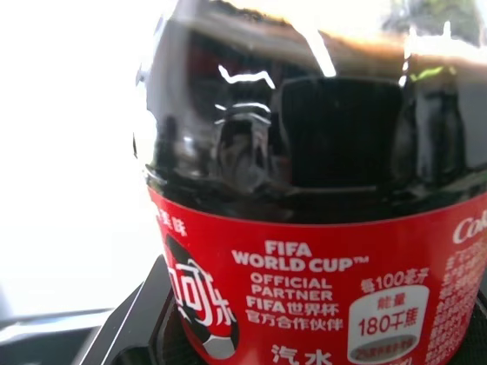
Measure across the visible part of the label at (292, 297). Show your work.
Real span: about 5.2 cm
Opposite edges: (175, 299), (475, 294)
Apparent span = sqrt((475 - 175)^2 + (299 - 294)^2) = 300 px
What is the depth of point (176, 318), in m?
0.066
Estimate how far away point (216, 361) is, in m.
0.060
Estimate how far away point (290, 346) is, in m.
0.055
